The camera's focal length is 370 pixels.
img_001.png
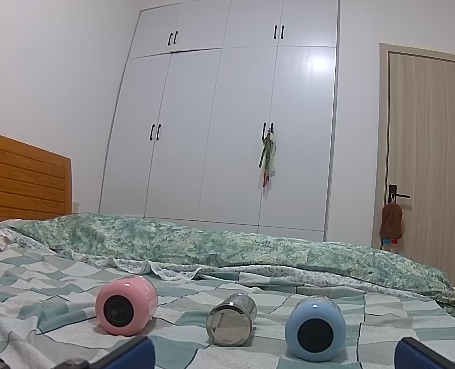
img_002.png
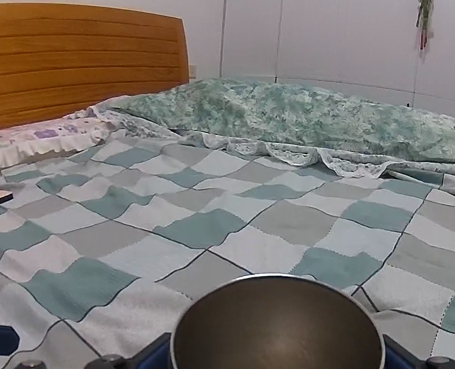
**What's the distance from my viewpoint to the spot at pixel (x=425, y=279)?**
0.37 m

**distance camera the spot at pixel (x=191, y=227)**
0.51 m

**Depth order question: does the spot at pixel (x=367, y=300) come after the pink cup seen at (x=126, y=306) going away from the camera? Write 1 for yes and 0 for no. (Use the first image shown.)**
1

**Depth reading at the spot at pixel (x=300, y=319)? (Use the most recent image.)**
0.14 m

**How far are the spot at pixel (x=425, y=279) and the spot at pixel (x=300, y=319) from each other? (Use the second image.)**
0.31 m

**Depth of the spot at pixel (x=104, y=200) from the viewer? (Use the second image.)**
0.62 m

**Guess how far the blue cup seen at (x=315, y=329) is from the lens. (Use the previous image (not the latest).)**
0.43 m

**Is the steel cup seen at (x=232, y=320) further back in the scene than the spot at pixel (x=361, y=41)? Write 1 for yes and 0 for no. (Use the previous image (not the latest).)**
0

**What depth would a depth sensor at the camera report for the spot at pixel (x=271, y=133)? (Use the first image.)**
2.51 m

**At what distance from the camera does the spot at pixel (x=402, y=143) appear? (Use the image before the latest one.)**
2.24 m

